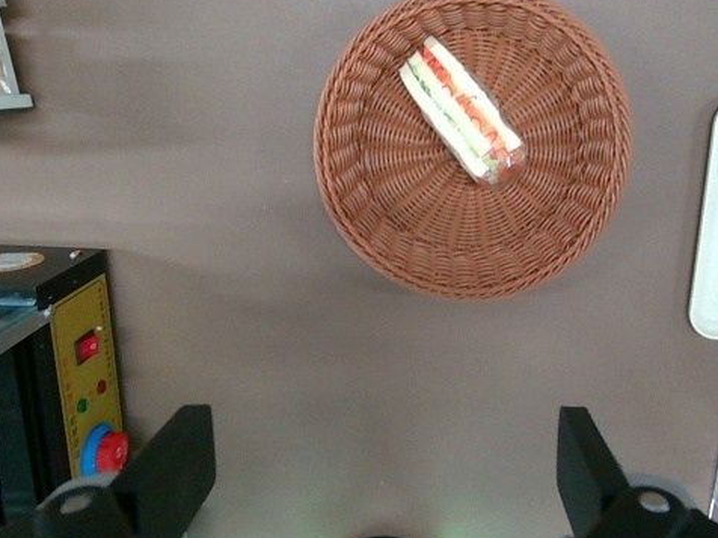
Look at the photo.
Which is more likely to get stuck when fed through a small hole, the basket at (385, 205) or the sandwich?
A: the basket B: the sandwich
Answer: A
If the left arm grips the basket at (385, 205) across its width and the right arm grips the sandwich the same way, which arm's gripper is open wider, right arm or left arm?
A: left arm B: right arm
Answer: A
